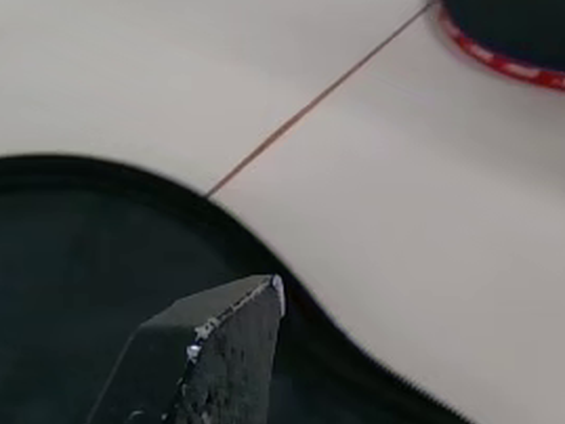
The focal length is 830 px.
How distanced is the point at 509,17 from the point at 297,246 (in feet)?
0.558

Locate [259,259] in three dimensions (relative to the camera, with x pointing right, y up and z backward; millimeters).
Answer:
(-7, -16, -288)

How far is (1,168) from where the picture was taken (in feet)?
1.077

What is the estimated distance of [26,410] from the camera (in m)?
0.258

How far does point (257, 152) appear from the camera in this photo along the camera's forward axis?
0.342 metres

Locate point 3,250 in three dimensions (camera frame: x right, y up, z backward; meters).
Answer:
(-0.095, -0.014, -0.304)

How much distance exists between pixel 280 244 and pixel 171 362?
22.7cm

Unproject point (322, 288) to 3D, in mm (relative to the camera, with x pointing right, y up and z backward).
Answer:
(14, -26, -284)

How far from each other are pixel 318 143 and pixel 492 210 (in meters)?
0.079

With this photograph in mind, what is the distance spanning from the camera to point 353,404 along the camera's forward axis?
24.6 centimetres

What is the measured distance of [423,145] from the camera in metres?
0.337

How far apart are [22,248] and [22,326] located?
34 millimetres

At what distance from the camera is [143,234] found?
0.304 metres

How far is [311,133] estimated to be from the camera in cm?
34.8

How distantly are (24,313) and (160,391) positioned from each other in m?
0.226

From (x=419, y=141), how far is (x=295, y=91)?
63 mm

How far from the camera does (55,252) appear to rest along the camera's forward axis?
30.2cm

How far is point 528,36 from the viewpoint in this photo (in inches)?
14.70
